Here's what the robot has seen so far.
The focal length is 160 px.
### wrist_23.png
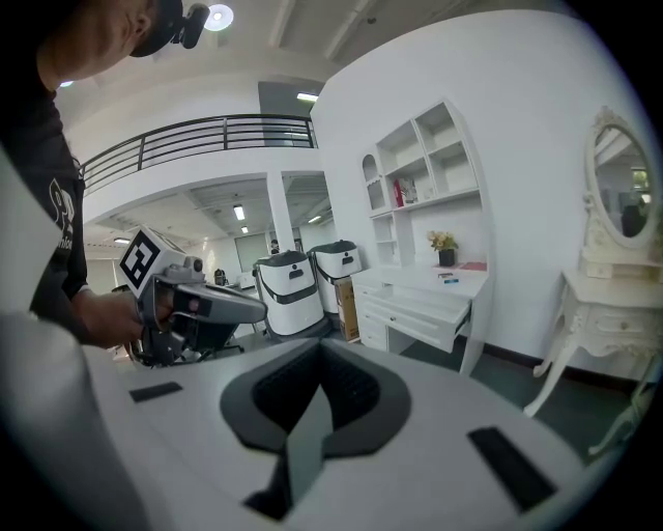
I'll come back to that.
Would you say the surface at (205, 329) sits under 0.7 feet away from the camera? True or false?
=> true
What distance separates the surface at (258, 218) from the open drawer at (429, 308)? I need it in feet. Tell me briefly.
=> Straight line: 14.5 feet.
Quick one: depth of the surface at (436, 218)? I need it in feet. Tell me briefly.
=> Roughly 3.7 feet from the viewpoint.
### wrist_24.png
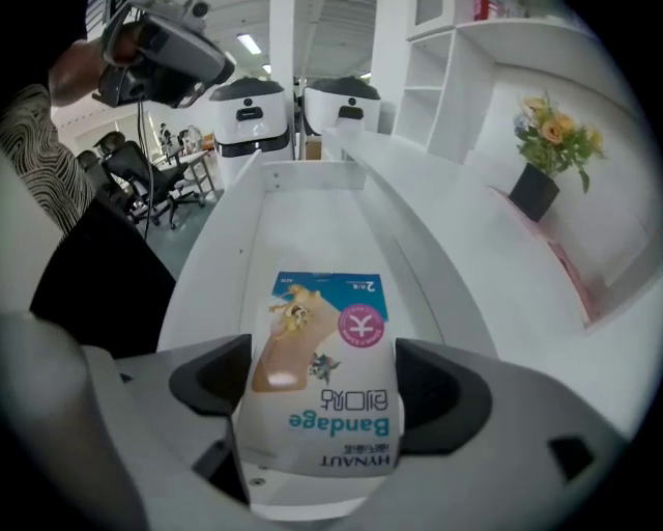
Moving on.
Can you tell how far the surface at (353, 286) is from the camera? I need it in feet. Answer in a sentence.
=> I'd say 0.3 feet.
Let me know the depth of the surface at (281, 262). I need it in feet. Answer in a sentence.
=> It's 0.9 feet away.
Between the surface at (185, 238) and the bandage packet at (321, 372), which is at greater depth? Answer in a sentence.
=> The farther one is the surface at (185, 238).
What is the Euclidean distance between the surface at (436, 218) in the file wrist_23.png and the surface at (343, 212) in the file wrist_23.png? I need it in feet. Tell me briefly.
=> Approximately 4.7 feet.
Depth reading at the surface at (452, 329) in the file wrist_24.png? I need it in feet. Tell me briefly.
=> Somewhere near 0.5 feet.
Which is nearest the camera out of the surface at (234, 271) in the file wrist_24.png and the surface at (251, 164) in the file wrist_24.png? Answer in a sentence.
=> The surface at (234, 271) in the file wrist_24.png is nearer the lens.
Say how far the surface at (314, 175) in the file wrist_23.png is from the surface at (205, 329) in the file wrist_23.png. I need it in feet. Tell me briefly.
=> About 10.0 feet apart.
